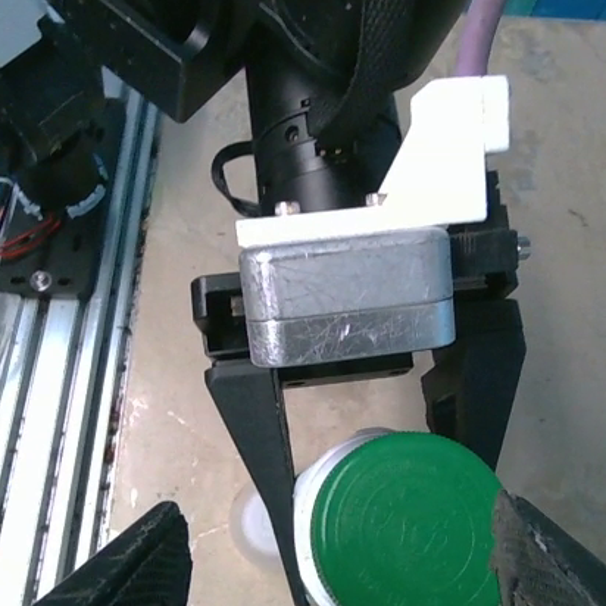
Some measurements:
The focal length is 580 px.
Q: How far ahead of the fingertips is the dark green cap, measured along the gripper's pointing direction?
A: around 0.8 centimeters
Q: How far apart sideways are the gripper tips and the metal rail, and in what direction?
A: 22.2 centimeters to the left
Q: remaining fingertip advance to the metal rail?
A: around 26.5 centimeters
